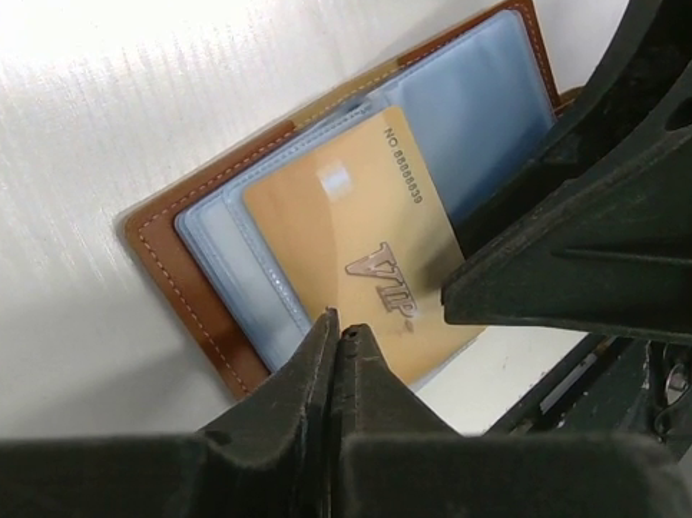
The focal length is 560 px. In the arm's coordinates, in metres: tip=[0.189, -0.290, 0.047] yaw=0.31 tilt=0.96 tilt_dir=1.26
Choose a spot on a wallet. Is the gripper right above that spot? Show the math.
Wallet: pixel (474, 90)
Where the gripper would land: (300, 320)
Offset right in the image ≈ 0.066 m
Offset up in the image ≈ 0.071 m
Image right, in the arm's axes = (cos(yaw), sin(yaw)) = (cos(0.31), sin(0.31)) = (0.952, 0.305)
Image up, in the arm's axes = (-sin(yaw), cos(yaw)) = (-0.305, 0.952)
Move = offset right × image right + offset up × image up = 0.066 × (0.952, 0.305) + 0.071 × (-0.305, 0.952) = (0.041, 0.088) m
Target = tip + move = (0.189, -0.290) + (0.041, 0.088) = (0.230, -0.202) m
Distance to move = √(0.041² + 0.088²) = 0.097 m
Lined up (within 0.02 m)? 0.097 ≥ 0.02, so no
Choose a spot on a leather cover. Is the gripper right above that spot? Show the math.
Leather cover: pixel (154, 238)
Where the gripper would land: (300, 320)
Offset right in the image ≈ -0.040 m
Offset up in the image ≈ 0.026 m
Image right, in the arm's axes = (cos(yaw), sin(yaw)) = (cos(0.31), sin(0.31)) = (0.952, 0.305)
Image up, in the arm's axes = (-sin(yaw), cos(yaw)) = (-0.305, 0.952)
Move = offset right × image right + offset up × image up = -0.040 × (0.952, 0.305) + 0.026 × (-0.305, 0.952) = (-0.046, 0.013) m
Target = tip + move = (0.189, -0.290) + (-0.046, 0.013) = (0.143, -0.277) m
Distance to move = √((-0.046)² + 0.013²) = 0.048 m
Lined up (within 0.02 m)? 0.048 ≥ 0.02, so no
